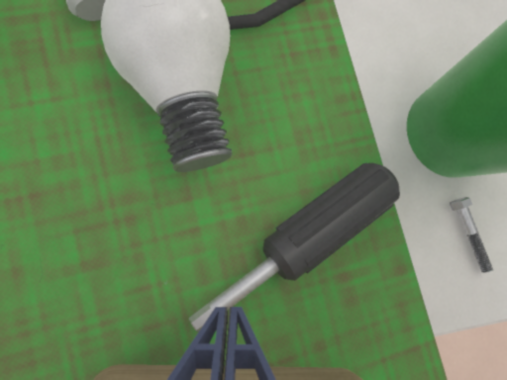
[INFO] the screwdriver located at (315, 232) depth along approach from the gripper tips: 4 centimetres
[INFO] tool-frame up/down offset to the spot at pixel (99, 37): 7 centimetres up
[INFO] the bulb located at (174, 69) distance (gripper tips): 9 centimetres
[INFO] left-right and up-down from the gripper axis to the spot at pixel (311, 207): 3 centimetres right / 1 centimetre up
